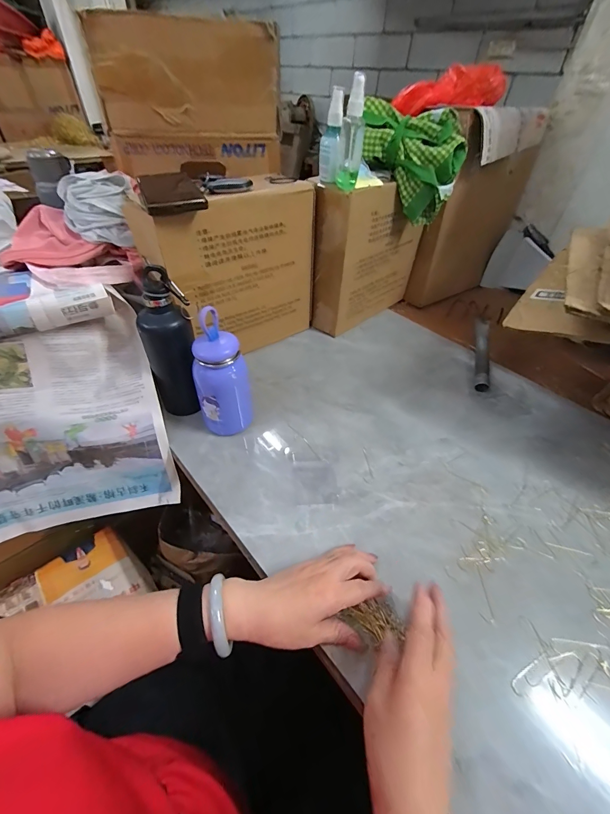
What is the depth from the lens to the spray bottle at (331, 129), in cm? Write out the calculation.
Edge pixels: (336, 86), (325, 184)
True span across the line of sight ≈ 15.9 cm
Apparent span = √((336 − 325)² + (184 − 86)²) = 99 px
Focal length ≈ 330 px
Distance from the camera = focal length × true span / apparent span = 330 × 15.9 / 99 = 53.0 cm
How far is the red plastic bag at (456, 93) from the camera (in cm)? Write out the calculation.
Edge pixels: (392, 99), (506, 84)
True span across the line of sight ≈ 22.3 cm
Apparent span = √((506 − 392)² + (99 − 84)²) = 115 px
Distance from the camera = focal length × true span / apparent span = 330 × 22.3 / 115 = 64.0 cm
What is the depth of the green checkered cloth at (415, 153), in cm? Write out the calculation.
Edge pixels: (423, 112), (423, 226)
True span across the line of sight ≈ 20.4 cm
Apparent span = 226 − 112 = 114 px
Distance from the camera = focal length × true span / apparent span = 330 × 20.4 / 114 = 59.1 cm
